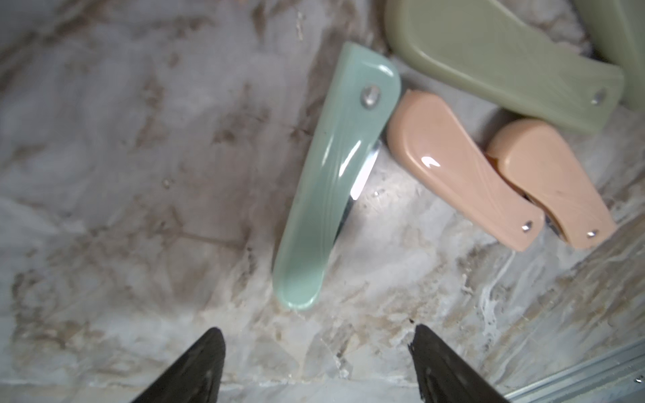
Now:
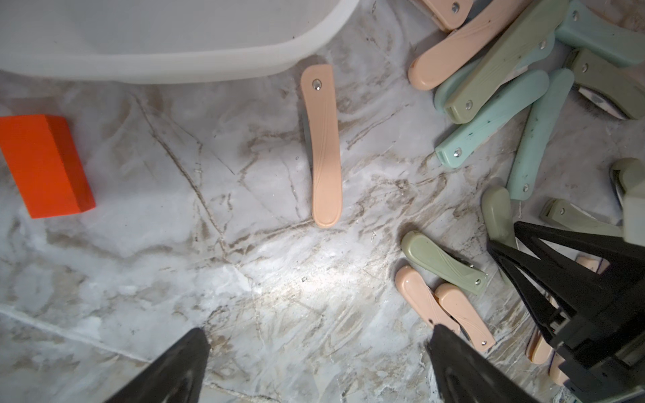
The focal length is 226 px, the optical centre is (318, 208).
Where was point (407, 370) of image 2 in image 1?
[442, 303]
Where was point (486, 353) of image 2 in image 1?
[588, 251]
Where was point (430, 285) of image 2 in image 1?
[477, 136]
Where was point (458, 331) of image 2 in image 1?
[538, 223]
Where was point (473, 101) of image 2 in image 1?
out of view
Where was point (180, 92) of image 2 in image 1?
out of view
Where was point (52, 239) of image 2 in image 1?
out of view
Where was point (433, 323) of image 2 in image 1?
[487, 217]
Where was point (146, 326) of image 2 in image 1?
out of view
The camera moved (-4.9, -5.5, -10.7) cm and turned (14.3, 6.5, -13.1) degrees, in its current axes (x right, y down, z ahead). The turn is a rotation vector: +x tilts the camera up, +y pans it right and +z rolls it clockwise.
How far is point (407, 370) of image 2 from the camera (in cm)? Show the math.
Same point in image 1: (442, 303)
Lens distortion: small, but non-square pixels can throw off triangulation
Depth ~ 23.0 cm
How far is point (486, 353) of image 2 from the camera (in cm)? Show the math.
Same point in image 1: (588, 251)
Lens distortion: small, but non-square pixels can throw off triangulation
Depth ~ 24.8 cm
